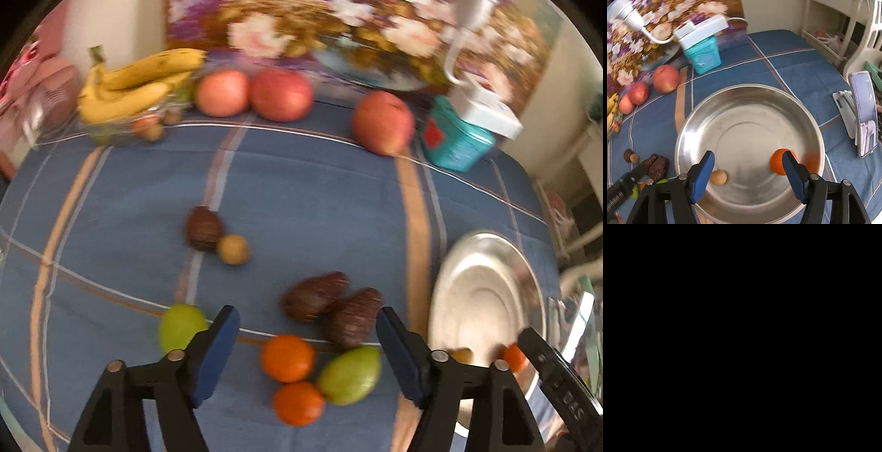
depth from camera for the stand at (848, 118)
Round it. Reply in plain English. The stand at (848, 118) is at a depth of 18 centimeters.
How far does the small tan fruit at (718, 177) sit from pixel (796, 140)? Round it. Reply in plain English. The small tan fruit at (718, 177) lies at a distance from pixel (796, 140) of about 14 centimeters.
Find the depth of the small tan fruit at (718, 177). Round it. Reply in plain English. The distance from the camera to the small tan fruit at (718, 177) is 16 centimeters.
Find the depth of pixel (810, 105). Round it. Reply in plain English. In this image, the depth of pixel (810, 105) is roughly 22 centimeters.
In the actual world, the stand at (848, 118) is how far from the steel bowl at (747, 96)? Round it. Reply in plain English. The actual distance between the stand at (848, 118) and the steel bowl at (747, 96) is close to 22 centimeters.
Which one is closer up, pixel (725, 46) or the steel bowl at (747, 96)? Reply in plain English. Between pixel (725, 46) and the steel bowl at (747, 96), the one closer to the camera is the steel bowl at (747, 96).
